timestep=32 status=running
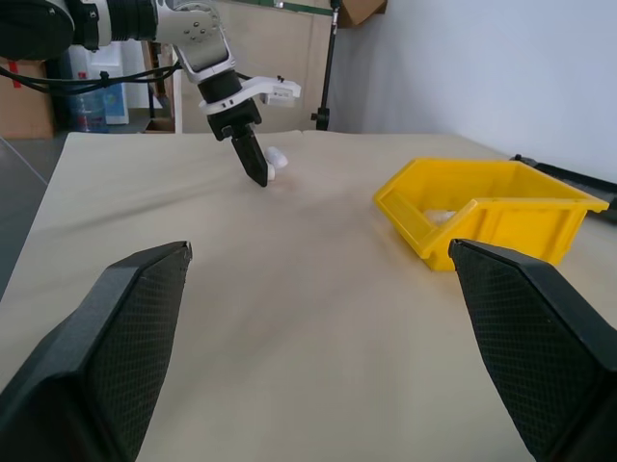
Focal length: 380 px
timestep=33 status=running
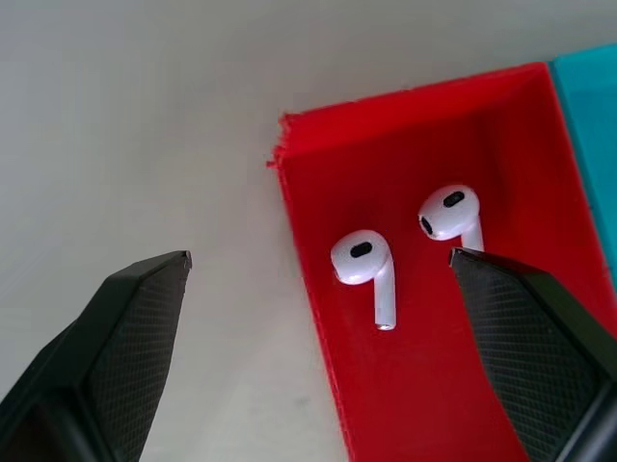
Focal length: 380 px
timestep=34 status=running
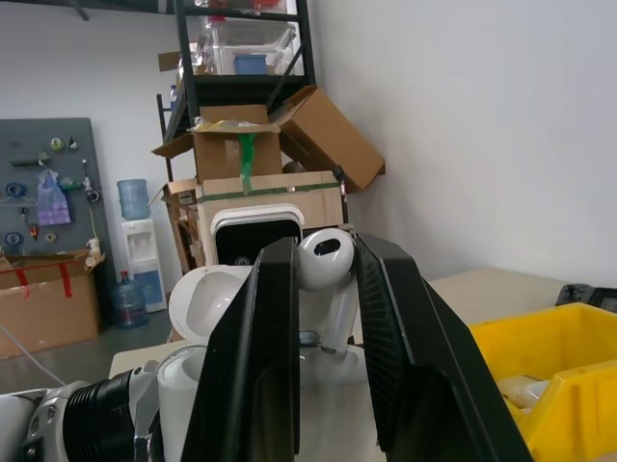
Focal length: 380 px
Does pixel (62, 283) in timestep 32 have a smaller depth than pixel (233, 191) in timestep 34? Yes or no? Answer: Yes.
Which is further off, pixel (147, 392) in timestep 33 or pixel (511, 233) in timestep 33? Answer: pixel (511, 233) in timestep 33
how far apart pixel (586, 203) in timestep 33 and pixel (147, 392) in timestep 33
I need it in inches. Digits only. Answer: 6.3
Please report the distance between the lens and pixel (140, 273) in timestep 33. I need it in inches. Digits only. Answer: 3.0
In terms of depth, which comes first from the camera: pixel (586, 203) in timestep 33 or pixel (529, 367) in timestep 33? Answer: pixel (529, 367) in timestep 33
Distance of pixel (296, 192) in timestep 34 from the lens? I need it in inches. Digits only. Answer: 41.6
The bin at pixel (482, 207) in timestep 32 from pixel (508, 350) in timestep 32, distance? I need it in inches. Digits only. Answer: 11.0
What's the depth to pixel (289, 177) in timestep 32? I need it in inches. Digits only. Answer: 21.9
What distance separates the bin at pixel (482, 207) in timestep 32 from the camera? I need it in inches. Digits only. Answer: 12.9
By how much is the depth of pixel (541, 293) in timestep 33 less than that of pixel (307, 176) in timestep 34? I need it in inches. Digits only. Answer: 39.0
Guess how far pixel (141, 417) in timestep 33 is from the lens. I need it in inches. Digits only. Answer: 2.8
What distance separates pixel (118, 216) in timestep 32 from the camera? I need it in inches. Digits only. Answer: 16.0
